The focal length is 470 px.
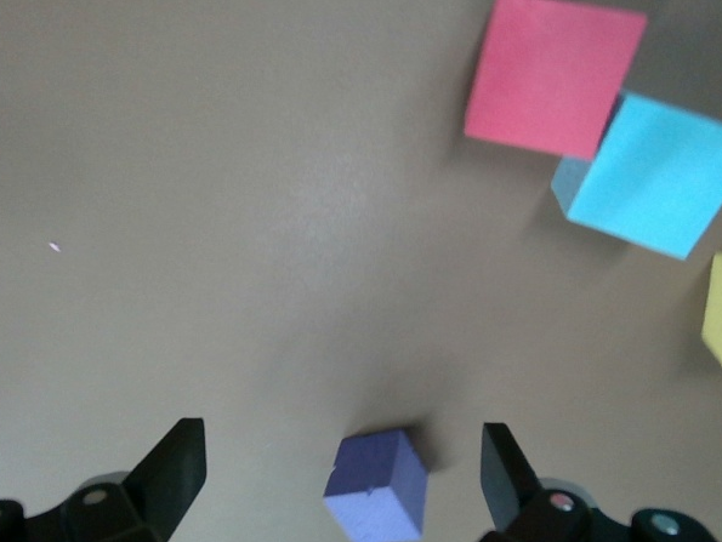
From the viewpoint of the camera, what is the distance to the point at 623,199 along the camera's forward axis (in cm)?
21.5

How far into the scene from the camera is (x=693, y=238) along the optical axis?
215 millimetres

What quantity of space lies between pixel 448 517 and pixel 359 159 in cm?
33.1

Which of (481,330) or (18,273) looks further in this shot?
(18,273)

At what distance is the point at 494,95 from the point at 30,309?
1.389 feet

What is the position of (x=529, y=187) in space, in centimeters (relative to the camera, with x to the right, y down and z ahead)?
(10.1, -5.0, 27.9)

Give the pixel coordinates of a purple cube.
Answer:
[379,505]

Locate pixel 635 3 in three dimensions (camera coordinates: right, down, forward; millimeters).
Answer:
(137, -134, 228)

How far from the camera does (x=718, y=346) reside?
271 millimetres

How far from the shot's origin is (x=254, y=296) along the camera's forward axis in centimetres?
35.9

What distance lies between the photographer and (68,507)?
103 millimetres

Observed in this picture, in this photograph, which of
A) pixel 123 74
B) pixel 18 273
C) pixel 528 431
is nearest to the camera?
pixel 123 74

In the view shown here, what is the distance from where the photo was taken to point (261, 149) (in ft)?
1.001

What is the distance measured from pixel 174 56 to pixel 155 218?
4.53 inches

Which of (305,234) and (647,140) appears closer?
(647,140)

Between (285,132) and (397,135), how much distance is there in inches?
2.79

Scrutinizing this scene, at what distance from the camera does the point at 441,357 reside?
34.7cm

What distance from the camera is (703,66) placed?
0.764ft
